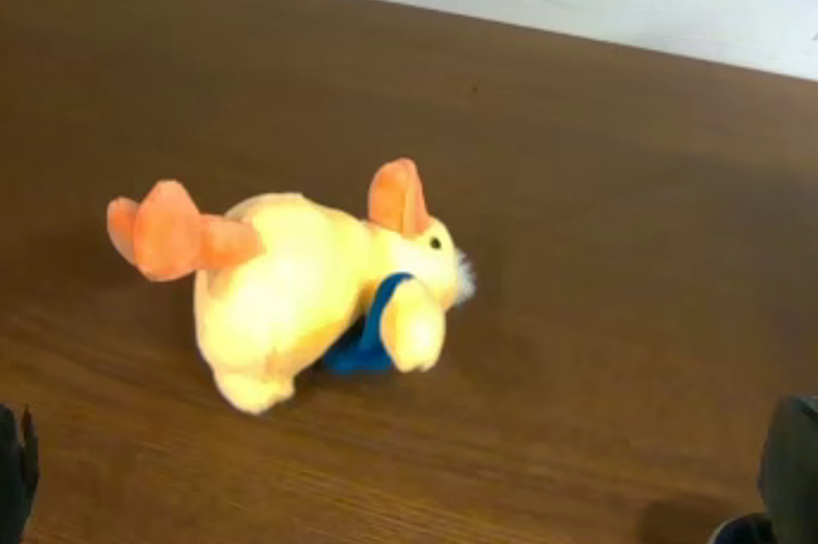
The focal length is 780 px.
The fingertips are 6.4 in off the table.
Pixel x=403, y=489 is 0.0 in above the table.
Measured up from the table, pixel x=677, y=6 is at 1.5 in.
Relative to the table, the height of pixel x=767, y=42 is 0.9 in.
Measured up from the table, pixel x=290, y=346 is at 1.4 in.
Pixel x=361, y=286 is 1.7 in above the table.
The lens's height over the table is 9.6 in.
